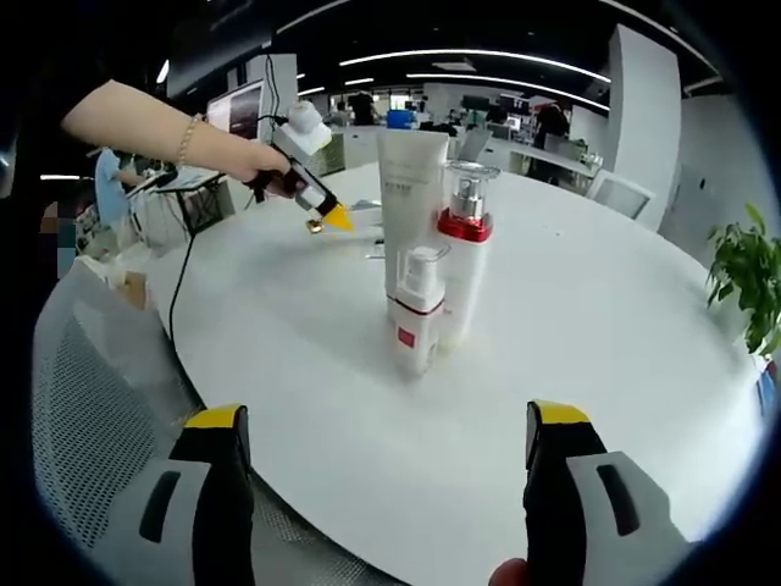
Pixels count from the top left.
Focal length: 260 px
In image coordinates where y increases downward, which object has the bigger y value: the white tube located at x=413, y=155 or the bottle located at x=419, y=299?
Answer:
The bottle.
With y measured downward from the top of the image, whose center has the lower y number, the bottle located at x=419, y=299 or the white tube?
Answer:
The white tube.
